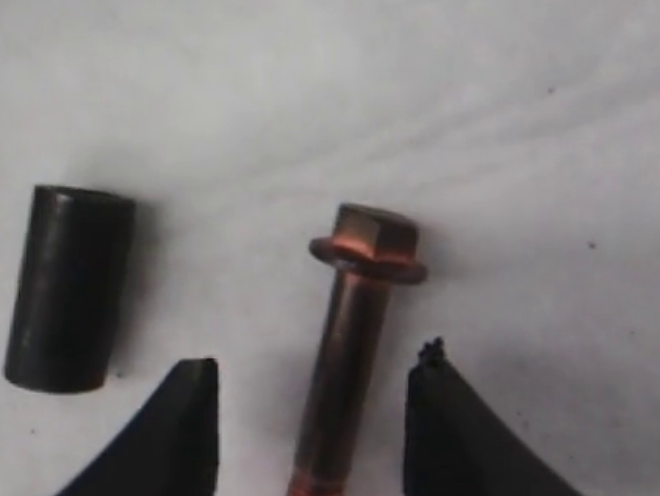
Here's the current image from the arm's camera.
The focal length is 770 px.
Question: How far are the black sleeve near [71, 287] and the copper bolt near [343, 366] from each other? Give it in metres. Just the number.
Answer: 0.048

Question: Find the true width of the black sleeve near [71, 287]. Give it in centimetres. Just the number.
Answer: 1.8

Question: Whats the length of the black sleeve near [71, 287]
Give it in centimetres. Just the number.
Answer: 3.5

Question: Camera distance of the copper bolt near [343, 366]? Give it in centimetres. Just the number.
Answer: 12.9

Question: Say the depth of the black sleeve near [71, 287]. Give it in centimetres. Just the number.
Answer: 13.2

